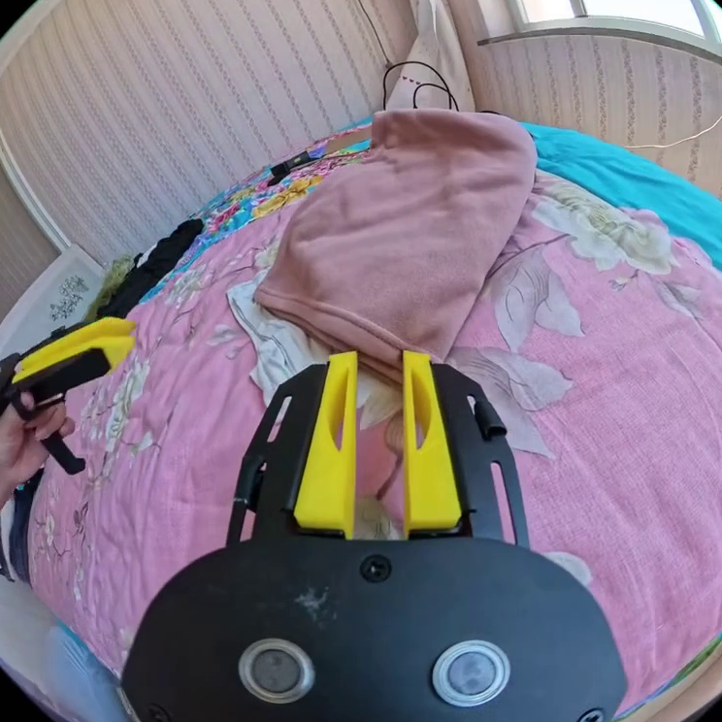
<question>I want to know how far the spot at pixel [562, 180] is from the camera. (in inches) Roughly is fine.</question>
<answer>Measured from the camera, the spot at pixel [562, 180] is 12 inches away.</answer>
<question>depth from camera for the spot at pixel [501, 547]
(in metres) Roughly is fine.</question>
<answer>The spot at pixel [501, 547] sits 0.04 metres from the camera.</answer>
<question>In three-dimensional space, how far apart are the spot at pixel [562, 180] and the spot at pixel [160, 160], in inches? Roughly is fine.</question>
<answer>The distance of the spot at pixel [562, 180] from the spot at pixel [160, 160] is about 81 inches.</answer>
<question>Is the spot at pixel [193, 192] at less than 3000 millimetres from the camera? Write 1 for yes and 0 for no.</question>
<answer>1</answer>
